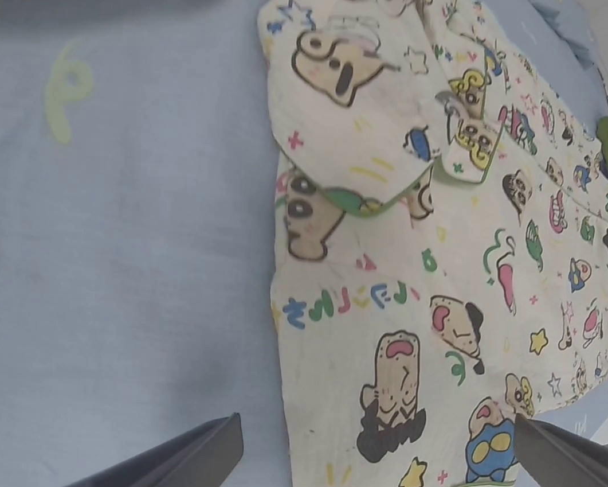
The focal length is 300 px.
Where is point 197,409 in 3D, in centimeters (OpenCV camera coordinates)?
(-4.2, 5.9, 10.1)

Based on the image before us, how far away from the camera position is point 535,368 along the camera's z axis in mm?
184

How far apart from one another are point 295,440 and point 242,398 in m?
0.029

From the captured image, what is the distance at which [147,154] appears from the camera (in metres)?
0.114

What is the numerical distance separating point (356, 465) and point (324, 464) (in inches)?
0.64

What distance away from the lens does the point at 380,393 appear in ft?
0.399

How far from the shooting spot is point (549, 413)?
18.4cm

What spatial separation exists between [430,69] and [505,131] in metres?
0.086

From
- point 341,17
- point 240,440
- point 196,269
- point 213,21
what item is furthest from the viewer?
point 341,17

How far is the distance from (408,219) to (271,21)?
12.1 centimetres

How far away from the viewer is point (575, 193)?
0.287 m

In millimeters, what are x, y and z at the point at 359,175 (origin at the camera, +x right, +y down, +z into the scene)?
(23, -30, 127)

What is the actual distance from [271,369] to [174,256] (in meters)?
0.057

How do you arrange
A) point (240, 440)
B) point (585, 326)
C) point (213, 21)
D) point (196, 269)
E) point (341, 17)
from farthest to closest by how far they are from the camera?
1. point (585, 326)
2. point (341, 17)
3. point (213, 21)
4. point (196, 269)
5. point (240, 440)

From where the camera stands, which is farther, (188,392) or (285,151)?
(285,151)

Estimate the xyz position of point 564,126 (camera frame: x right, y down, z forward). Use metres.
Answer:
(0.319, -0.163, 0.275)

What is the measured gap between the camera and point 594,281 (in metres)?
0.256

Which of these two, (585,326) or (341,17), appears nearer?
(341,17)

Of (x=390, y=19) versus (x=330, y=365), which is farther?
(x=390, y=19)

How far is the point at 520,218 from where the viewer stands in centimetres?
18.4

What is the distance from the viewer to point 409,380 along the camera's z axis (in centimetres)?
12.8

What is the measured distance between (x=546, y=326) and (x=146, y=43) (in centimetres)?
33.1

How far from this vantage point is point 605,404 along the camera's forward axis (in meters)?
0.261
